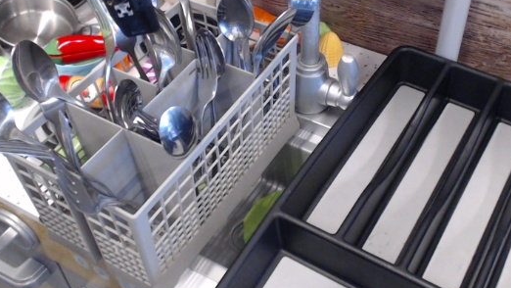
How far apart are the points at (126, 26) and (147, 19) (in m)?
0.020
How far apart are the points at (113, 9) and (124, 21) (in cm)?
2.1
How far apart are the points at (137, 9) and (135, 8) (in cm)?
0.2
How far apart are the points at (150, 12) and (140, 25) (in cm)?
2.1
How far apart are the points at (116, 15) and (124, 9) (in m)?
0.017
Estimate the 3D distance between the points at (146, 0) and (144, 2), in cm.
0.2
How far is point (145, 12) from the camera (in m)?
0.428
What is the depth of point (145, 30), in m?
0.451
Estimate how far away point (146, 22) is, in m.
0.445
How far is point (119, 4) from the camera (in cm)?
40.7
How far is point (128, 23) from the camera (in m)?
0.443
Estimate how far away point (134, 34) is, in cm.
45.2
